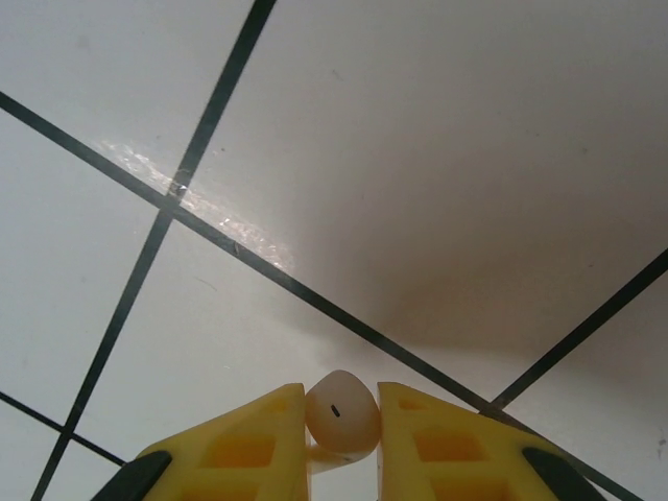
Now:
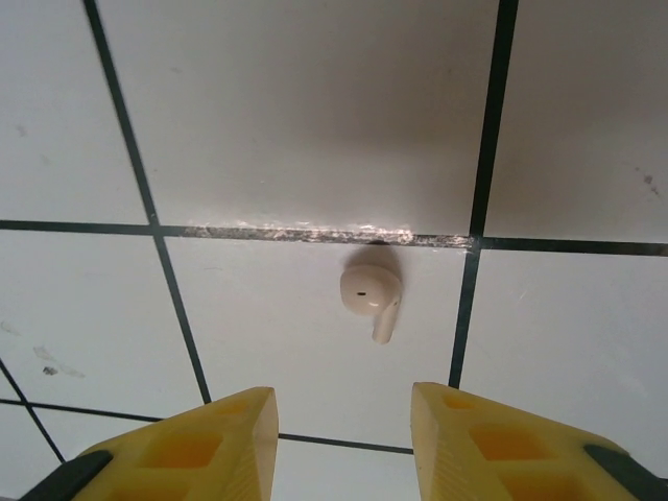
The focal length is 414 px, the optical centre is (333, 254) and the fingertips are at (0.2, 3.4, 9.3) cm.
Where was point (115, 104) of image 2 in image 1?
[238, 43]
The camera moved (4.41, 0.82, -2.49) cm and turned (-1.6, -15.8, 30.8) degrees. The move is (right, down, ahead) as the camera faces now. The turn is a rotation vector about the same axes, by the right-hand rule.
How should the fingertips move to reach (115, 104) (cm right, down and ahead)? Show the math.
Same point in image 1: (238, 43)
Lens distortion: small
Without the rotation = (238, 43) rotated by (1.6, 15.8, -30.8) degrees = (255, 88)
Parallax in x = 255 - 115 = 140 px
Pixels from centre = 255 - 333 = -78 px
Depth = (focal length * move right - pixels from centre * move ahead) / parallax = (414 * 4.41 - (-78) * (-2.49)) / 140 = (1825.74 - 194.22) / 140 = 1631.52 / 140 = 11.7 cm
Right of the camera ~ -6.3 cm
Down from the camera ~ -4.3 cm
From the fingertips = (right, down, depth) - fingertips = (-6.3, -4.3, 11.7) - (0.2, 3.4, 9.3) = (-6.5, -7.7, 2.4) cm
Would the fingertips close on that exact spot? no
